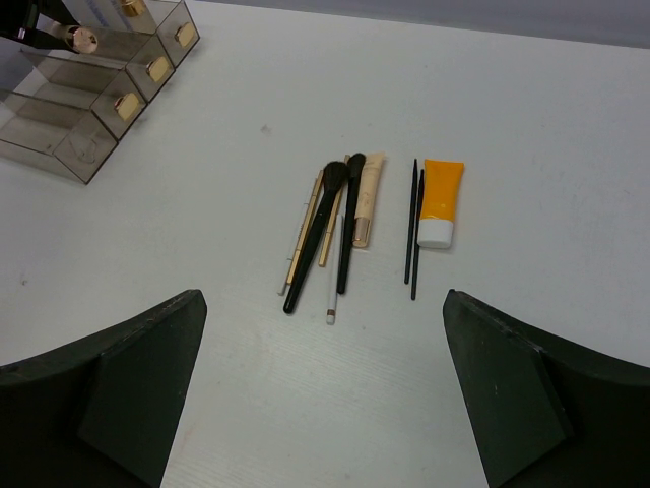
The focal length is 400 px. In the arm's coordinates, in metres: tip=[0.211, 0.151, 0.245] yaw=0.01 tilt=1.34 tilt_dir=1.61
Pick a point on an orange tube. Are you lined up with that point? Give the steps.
Orange tube: pixel (444, 194)
Where the gripper would land if lowered vertically: (361, 391)
Offset right in the picture ≈ 0.100 m
Offset up in the picture ≈ 0.199 m
Picture right, in the arm's axes = (cos(yaw), sin(yaw)) = (cos(0.01), sin(0.01)) = (1.000, 0.010)
Picture up, in the arm's axes = (-sin(yaw), cos(yaw)) = (-0.010, 1.000)
Move = offset right · picture right + offset up · picture up = 0.100 · (1.000, 0.010) + 0.199 · (-0.010, 1.000) = (0.098, 0.200) m
Goal = tip + move = (0.211, 0.151) + (0.098, 0.200) = (0.309, 0.351) m
Distance to move = √(0.098² + 0.200²) = 0.223 m
Lined up (within 0.02 m)? 0.223 ≥ 0.02, so no
